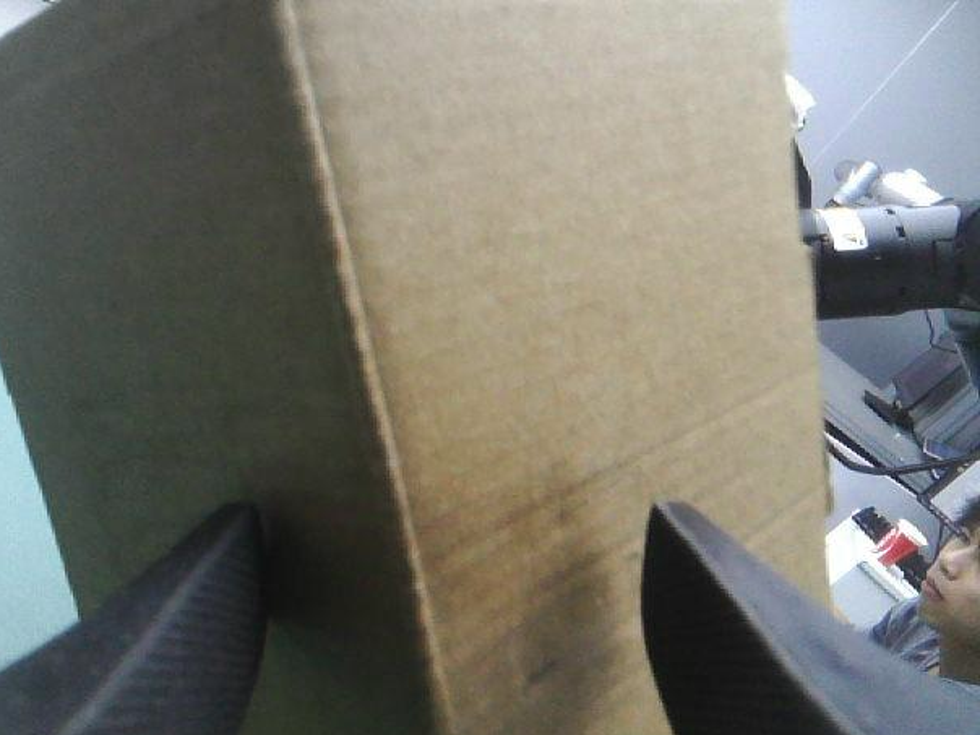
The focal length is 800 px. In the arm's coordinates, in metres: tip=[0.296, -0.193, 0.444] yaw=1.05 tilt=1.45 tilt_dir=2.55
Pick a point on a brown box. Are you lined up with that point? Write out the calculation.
Brown box: at (434, 279)
Where the gripper would land if lowered straight down: (464, 560)
Gap right in the picture ≈ -0.025 m
Gap up in the picture ≈ 0.010 m
Picture right, in the arm's axes = (cos(yaw), sin(yaw)) = (cos(1.05), sin(1.05)) = (0.498, 0.867)
Picture up, in the arm's axes = (-sin(yaw), cos(yaw)) = (-0.867, 0.498)
Move = gap right × picture right + gap up × picture up = -0.025 × (0.498, 0.867) + 0.010 × (-0.867, 0.498) = (-0.021, -0.017) m
Goal = tip + move = (0.296, -0.193) + (-0.021, -0.017) = (0.275, -0.210) m
Distance to move = √((-0.021)² + (-0.017)²) = 0.027 m
Lined up (within 0.02 m)? 0.027 ≥ 0.02, so no
